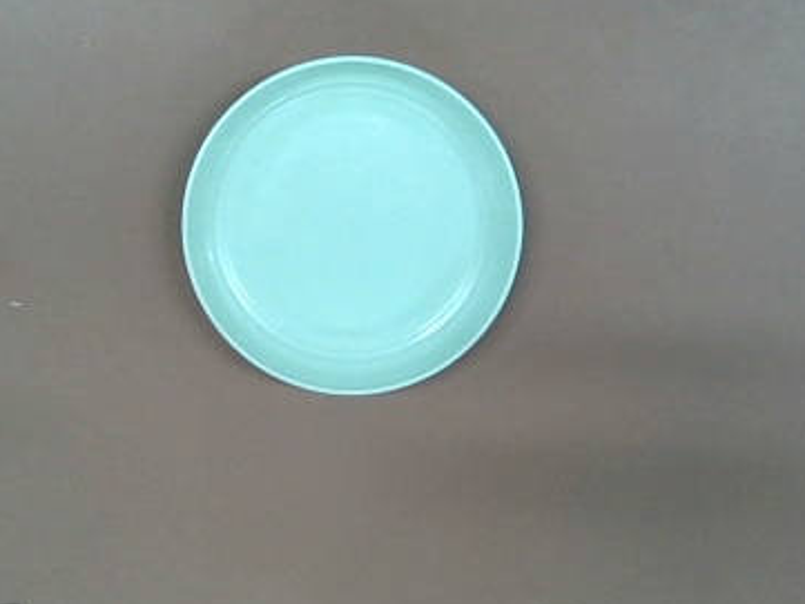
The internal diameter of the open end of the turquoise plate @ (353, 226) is 18.7 cm.
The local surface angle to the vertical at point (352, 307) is 88 degrees.
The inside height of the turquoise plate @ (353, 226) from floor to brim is 1.9 cm.
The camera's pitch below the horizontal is 78 degrees.
